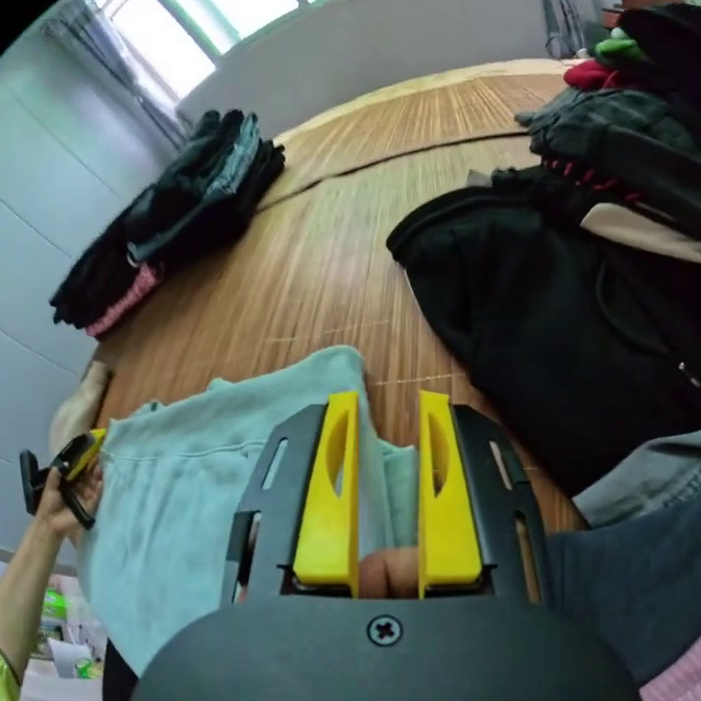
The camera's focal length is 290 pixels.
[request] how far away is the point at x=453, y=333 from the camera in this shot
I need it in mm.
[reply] 173 millimeters
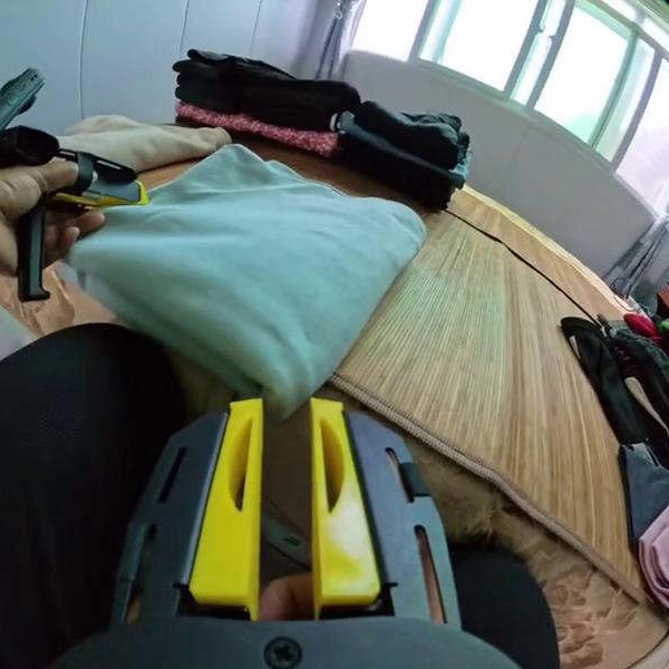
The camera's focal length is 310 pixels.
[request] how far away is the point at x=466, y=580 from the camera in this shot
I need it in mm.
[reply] 129 millimeters
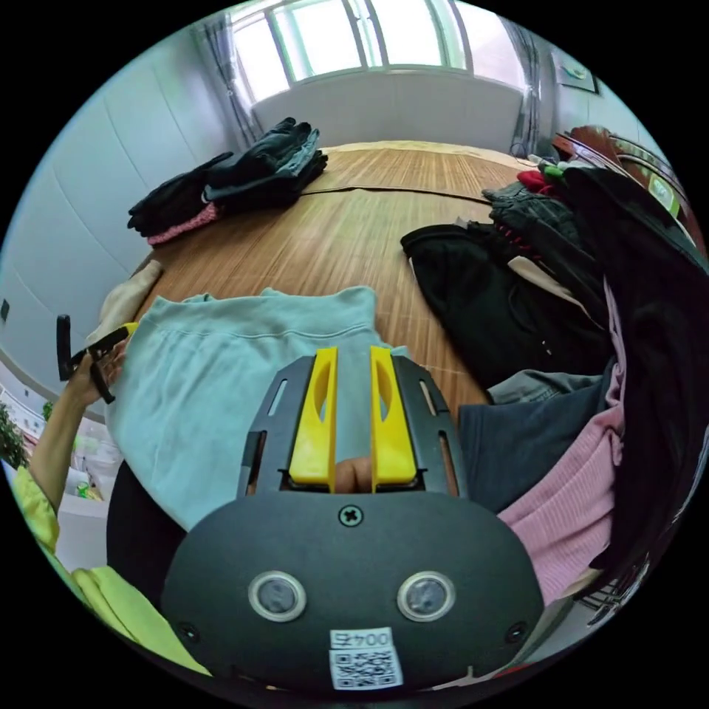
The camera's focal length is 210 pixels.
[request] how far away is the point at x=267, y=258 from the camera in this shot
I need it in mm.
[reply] 319 millimeters
